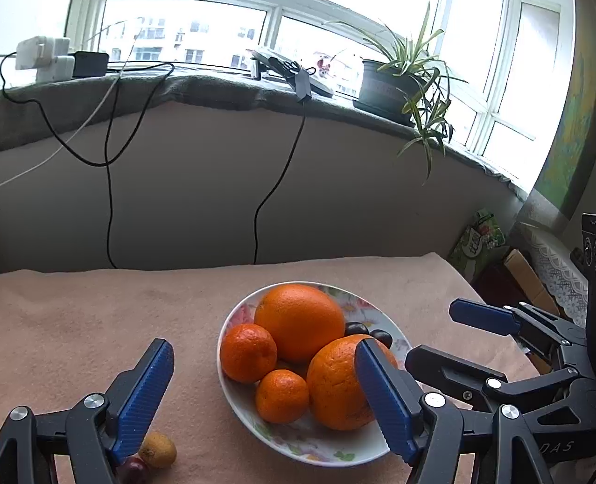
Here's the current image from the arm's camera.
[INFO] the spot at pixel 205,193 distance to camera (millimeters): 401
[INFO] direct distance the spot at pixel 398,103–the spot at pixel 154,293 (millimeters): 538
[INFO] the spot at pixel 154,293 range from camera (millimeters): 255
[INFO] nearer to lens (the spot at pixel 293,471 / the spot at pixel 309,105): spot at pixel 293,471
